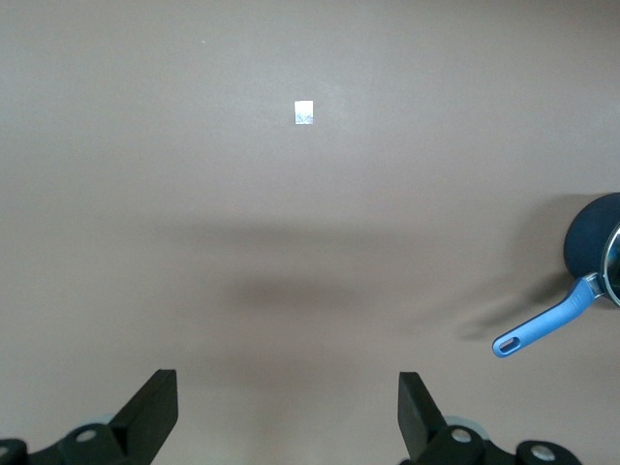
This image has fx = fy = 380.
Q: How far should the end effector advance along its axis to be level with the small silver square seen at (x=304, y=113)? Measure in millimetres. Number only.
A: 367
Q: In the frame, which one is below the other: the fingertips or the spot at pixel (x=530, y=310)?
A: the fingertips
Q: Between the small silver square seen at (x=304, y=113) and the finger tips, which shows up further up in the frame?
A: the small silver square seen at (x=304, y=113)
